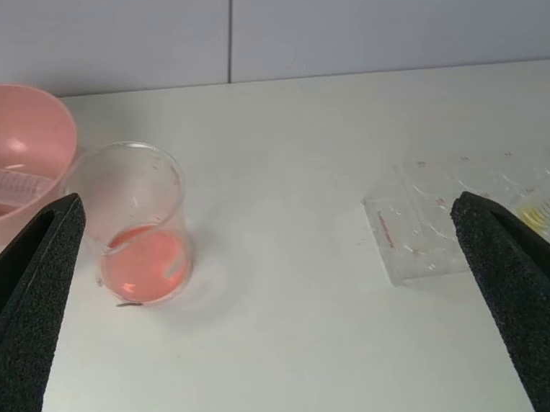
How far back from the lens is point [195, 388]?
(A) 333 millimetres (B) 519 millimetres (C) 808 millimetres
A
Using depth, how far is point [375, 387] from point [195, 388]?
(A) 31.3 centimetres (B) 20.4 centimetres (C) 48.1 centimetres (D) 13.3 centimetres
D
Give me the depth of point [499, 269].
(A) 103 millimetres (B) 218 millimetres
A
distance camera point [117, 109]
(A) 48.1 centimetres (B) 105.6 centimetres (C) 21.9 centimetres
A
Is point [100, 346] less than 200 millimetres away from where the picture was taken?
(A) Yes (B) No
B
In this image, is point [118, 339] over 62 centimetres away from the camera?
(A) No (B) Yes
A
